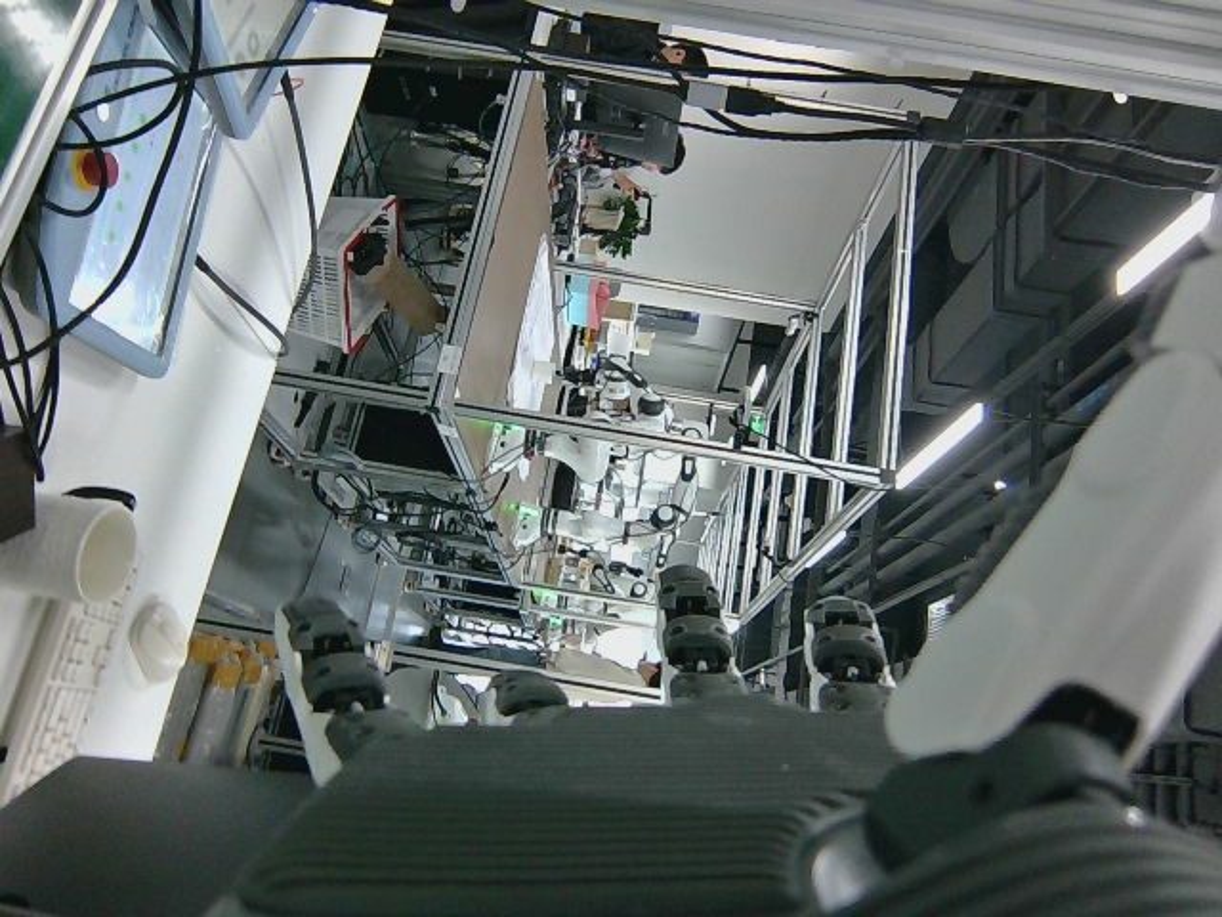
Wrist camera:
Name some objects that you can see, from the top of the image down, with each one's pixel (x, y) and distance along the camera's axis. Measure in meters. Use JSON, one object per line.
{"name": "white mug", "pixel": [83, 551], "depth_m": 0.750}
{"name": "white keyboard", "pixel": [52, 703], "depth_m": 0.804}

